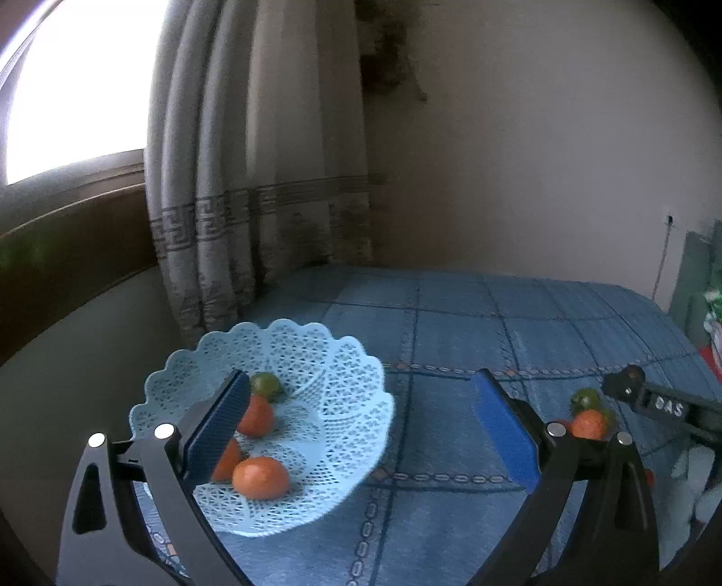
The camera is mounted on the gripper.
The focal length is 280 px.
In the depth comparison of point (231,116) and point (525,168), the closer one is point (231,116).
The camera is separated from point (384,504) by 6.2 inches.
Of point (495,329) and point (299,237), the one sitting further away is point (299,237).
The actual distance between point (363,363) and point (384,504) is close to 4.7 inches.
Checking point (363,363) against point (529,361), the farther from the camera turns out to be point (529,361).
